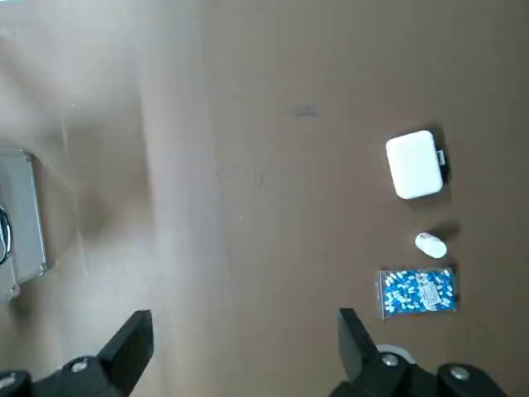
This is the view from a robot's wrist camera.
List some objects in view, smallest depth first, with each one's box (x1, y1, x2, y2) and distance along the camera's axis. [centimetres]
white square box: [386, 130, 445, 199]; 54.1 cm
small white bottle: [415, 232, 447, 259]; 54.6 cm
bag of blue beads: [379, 267, 456, 318]; 59.2 cm
gray metal case: [0, 147, 46, 299]; 59.9 cm

